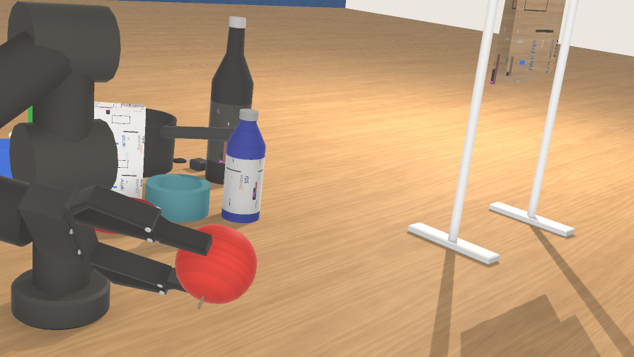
### Please report the distance between the lens and the spot at (30, 279). I need it in centimetres.
87

### Distance of the spot at (567, 163) from the lens? I need it in centimetres.
186

### Relative to the camera, is the spot at (105, 115) nearer than the plug near (197, 164)? Answer yes or no.
Yes

### The spot at (632, 241) or the spot at (244, 273), which one's closer?
spot at (244, 273)

### Estimate how far the bottle near (228, 97) lies from the spot at (105, 115) in the physical scene. I need it in centimetres.
24

### Find the distance between the bottle near (228, 97) and the camera. I need it in centimetres.
135

### How far from the camera would you say the spot at (589, 253) is? I need it in centimetres.
126

